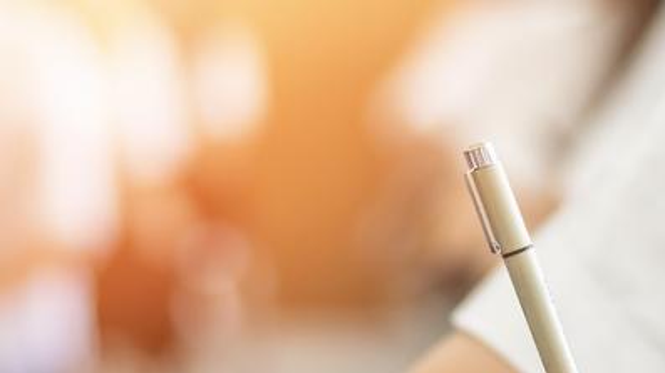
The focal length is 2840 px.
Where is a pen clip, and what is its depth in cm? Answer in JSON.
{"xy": [483, 216], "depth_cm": 81.0}
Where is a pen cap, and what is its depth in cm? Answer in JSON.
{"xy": [494, 199], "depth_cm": 80.5}
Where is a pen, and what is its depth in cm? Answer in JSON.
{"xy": [528, 286], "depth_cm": 81.8}
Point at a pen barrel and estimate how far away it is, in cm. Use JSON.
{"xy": [543, 320], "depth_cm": 82.2}
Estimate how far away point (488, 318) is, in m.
0.996
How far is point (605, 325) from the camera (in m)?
1.002
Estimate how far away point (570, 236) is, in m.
1.011
